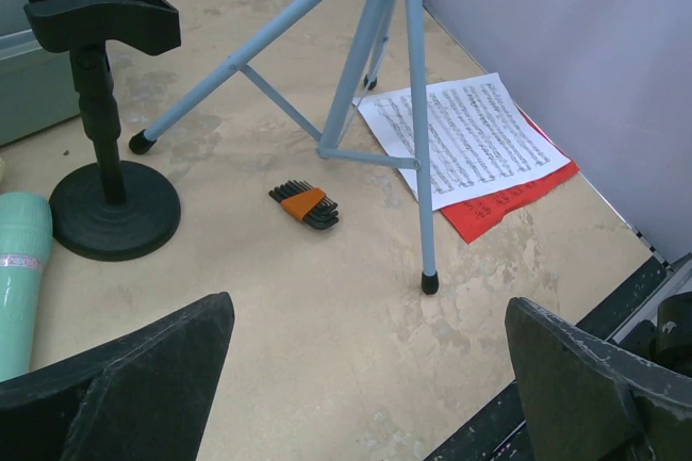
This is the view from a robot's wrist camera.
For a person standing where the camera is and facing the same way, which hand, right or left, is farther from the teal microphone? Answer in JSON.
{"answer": "right"}
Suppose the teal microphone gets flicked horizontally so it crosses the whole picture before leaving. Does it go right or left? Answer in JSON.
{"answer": "right"}
